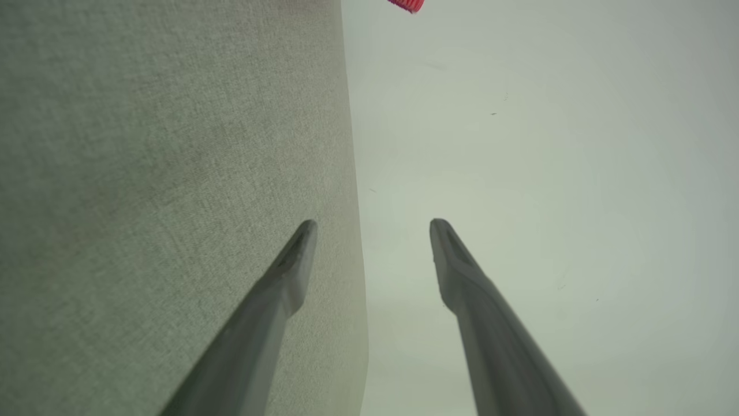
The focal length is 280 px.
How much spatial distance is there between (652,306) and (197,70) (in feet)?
2.884

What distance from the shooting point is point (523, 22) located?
0.473m

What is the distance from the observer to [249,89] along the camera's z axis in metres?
0.169

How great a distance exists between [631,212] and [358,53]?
24.24 inches

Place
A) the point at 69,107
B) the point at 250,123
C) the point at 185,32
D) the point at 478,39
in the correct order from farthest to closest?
the point at 478,39
the point at 250,123
the point at 185,32
the point at 69,107

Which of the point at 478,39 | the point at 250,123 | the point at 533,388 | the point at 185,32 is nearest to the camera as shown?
the point at 533,388

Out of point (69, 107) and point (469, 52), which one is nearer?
point (69, 107)

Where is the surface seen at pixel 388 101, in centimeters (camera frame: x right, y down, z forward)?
(3.5, -23.1, 53.9)

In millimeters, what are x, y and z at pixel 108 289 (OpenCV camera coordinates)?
(-100, 26, 102)

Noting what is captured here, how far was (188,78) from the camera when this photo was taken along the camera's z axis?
127mm

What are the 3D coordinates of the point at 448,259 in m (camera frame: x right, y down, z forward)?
(0.025, 0.012, 0.089)

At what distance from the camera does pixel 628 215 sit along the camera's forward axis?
0.537 metres

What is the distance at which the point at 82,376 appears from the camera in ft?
0.311

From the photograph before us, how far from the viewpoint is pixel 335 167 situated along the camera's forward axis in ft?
1.140

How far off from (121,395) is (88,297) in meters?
0.045

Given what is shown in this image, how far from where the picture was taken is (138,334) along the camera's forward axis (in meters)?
0.114

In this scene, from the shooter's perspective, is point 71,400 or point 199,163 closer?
point 71,400

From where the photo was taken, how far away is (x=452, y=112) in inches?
21.01

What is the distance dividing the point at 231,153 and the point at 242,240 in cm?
5.2

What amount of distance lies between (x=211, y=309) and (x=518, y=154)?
56.4 cm

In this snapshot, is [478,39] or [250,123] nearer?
[250,123]

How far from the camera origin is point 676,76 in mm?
463

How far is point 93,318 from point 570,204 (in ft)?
2.215
